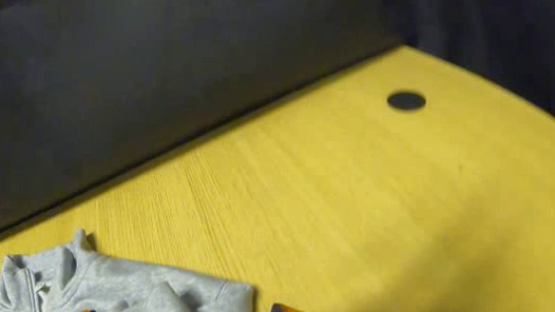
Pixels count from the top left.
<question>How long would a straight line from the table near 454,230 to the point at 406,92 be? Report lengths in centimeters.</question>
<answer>~27.2 cm</answer>
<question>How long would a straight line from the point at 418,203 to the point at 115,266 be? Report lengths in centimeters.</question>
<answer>~32.2 cm</answer>
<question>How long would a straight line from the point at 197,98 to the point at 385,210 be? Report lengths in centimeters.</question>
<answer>~27.7 cm</answer>
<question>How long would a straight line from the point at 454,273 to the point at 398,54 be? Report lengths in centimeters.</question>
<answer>~47.2 cm</answer>
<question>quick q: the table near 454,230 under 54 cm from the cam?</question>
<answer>Yes</answer>
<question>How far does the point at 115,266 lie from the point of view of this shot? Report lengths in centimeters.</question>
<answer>~30.7 cm</answer>
